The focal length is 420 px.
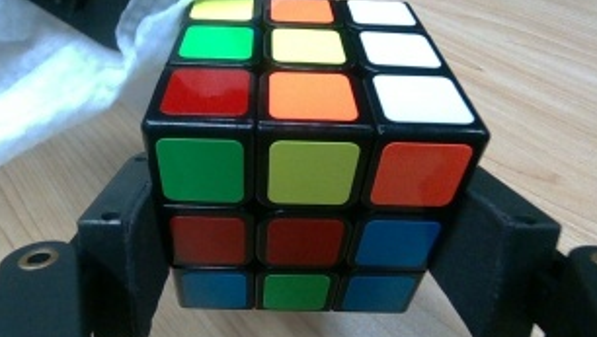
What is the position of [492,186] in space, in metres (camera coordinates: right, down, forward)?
(0.036, 0.003, 0.084)

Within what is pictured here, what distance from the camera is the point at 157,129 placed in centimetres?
6.6

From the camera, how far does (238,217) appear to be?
80 mm

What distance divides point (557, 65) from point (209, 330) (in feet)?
0.894

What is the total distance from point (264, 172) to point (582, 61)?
0.301m

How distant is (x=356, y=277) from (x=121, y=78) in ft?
0.233

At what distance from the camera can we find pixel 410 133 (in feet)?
0.234

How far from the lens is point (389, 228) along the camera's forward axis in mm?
85

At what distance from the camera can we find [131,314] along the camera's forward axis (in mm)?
70

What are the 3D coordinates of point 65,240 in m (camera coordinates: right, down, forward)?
(-0.101, 0.031, 0.173)

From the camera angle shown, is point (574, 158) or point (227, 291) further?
point (574, 158)

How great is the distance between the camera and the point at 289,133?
6.9 centimetres

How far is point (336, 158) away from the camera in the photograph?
2.88 inches

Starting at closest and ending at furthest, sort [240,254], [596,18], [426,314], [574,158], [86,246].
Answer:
1. [86,246]
2. [240,254]
3. [426,314]
4. [574,158]
5. [596,18]

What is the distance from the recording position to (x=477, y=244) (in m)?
0.080

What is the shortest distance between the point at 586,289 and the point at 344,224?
38 mm

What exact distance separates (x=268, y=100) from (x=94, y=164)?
166 millimetres

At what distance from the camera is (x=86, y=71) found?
0.098 meters

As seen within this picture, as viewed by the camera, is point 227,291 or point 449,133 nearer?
point 449,133

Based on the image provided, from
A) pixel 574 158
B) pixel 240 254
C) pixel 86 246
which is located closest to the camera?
pixel 86 246

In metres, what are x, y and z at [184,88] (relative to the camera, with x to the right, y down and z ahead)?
(-0.020, -0.014, 0.072)

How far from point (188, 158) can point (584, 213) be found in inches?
7.84
